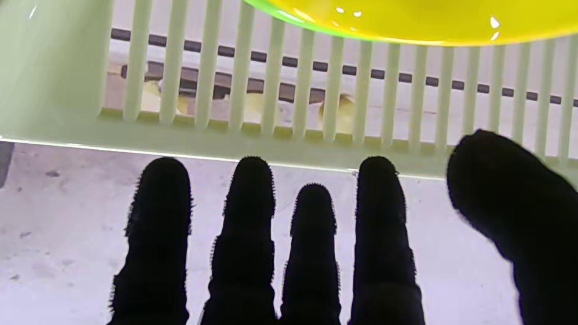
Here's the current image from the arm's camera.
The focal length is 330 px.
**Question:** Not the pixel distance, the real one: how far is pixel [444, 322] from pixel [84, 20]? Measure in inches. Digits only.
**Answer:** 15.2

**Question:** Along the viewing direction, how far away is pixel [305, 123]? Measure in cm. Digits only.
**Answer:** 21.8

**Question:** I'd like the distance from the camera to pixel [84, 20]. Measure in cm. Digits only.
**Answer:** 19.5

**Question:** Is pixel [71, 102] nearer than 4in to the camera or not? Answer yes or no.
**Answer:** No

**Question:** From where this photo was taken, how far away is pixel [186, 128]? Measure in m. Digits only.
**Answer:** 0.207

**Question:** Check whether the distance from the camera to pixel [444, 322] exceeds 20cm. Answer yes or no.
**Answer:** Yes

